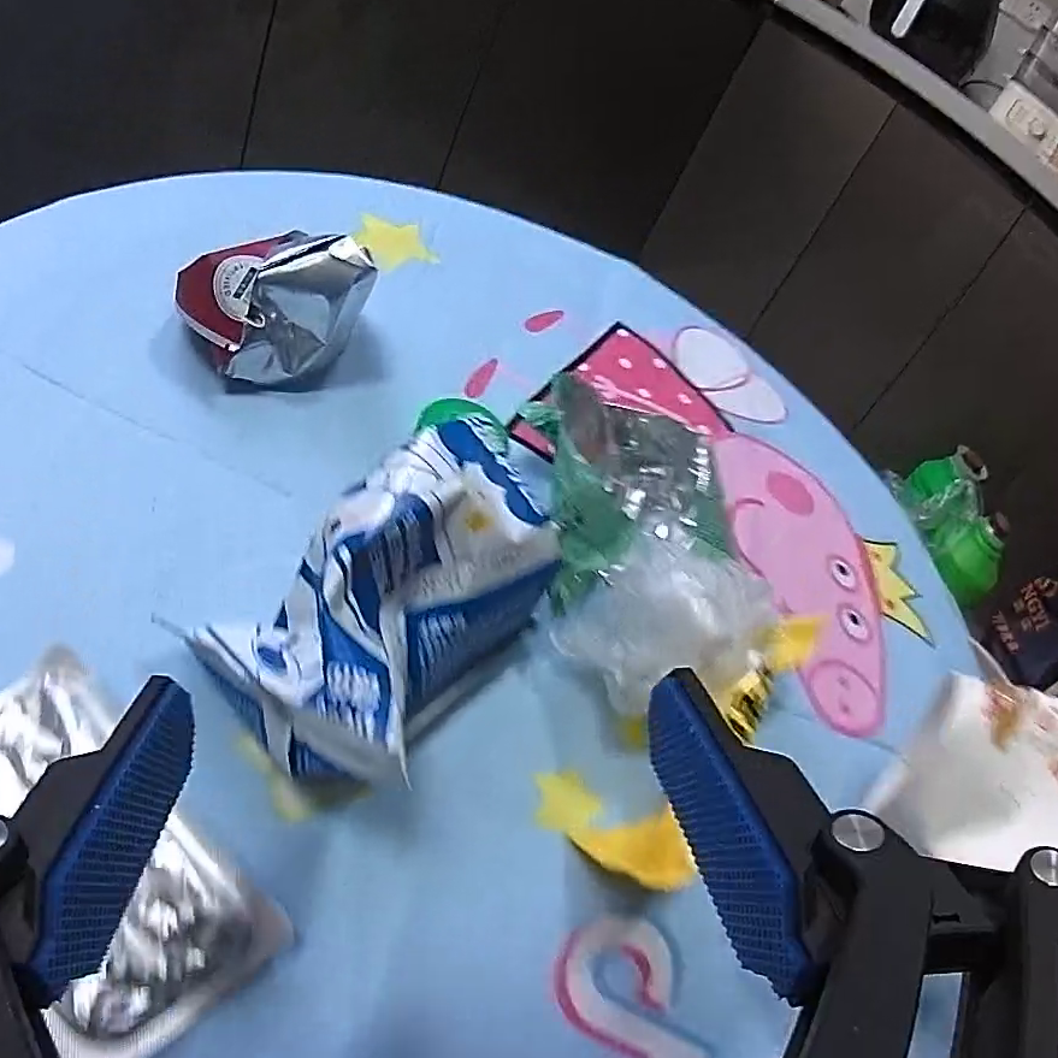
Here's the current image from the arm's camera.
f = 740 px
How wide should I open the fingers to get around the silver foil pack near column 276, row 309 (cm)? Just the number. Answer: 6.9
